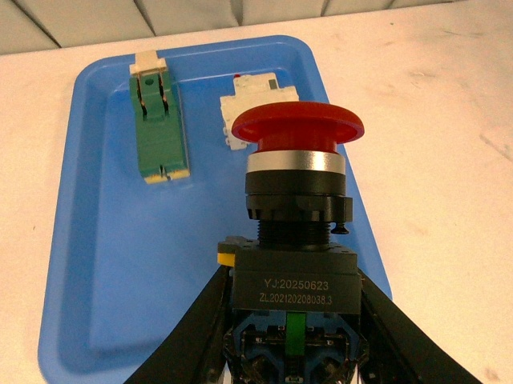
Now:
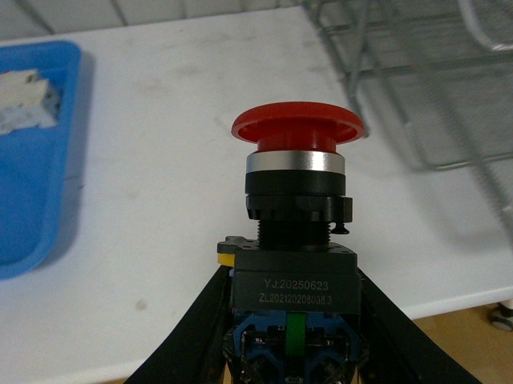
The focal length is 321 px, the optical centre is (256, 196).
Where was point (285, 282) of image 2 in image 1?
moved
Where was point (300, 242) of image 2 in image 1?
moved
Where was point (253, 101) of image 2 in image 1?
hidden
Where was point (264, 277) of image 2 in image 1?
moved
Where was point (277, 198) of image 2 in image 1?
moved
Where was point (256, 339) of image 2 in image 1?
moved
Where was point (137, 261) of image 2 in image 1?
hidden
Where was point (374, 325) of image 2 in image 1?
on the gripper
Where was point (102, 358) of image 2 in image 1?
out of view
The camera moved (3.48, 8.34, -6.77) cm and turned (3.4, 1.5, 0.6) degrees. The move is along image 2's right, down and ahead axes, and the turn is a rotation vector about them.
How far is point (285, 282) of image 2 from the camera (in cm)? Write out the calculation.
In image 1: it moved, so can't triangulate
Depth ≈ 7.4 cm
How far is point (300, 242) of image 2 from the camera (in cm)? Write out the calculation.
In image 1: it moved, so can't triangulate
Depth ≈ 7.9 cm
